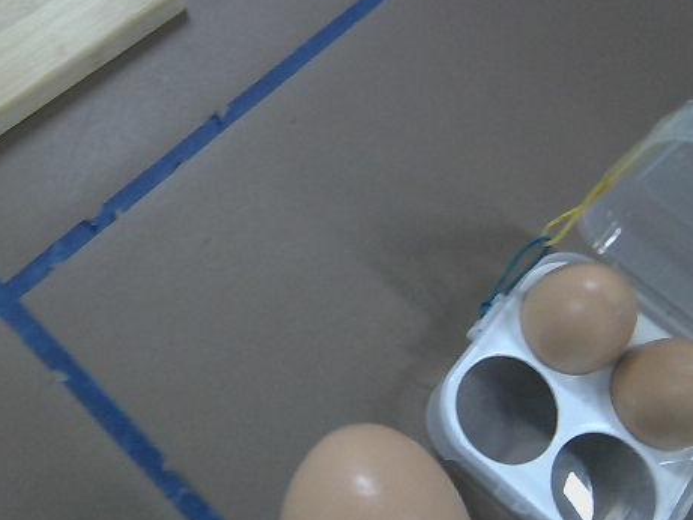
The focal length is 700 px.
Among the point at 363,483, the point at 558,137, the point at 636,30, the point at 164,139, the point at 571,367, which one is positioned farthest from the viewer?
the point at 636,30

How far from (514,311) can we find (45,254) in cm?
20.9

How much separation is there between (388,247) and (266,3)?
15.6 centimetres

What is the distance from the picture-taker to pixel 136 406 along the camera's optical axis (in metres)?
0.295

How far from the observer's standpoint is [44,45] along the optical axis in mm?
335

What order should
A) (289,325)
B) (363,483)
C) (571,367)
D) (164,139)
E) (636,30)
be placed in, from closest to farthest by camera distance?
(363,483) < (571,367) < (289,325) < (164,139) < (636,30)

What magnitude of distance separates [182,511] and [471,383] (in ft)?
0.431

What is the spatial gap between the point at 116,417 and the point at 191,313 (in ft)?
0.176

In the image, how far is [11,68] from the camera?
1.076 feet

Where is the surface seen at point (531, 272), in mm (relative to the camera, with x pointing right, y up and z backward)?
(80, -5, -303)

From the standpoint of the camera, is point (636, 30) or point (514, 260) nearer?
point (514, 260)

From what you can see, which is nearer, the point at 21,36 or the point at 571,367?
the point at 571,367

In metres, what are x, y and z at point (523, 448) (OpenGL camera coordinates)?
(0.075, -0.080, -0.300)

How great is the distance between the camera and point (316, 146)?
1.154 feet

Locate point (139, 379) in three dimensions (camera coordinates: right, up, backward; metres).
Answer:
(-0.089, -0.051, -0.299)

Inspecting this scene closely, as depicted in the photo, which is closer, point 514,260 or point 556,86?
point 514,260

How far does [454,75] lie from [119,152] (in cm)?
18.1

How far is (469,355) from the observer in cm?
29.0

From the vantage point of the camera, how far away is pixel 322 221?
33.7 cm

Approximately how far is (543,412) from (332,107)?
0.181 metres

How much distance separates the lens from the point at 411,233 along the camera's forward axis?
13.41 inches

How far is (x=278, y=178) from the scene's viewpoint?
0.343 m

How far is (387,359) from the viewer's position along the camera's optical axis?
0.316 m
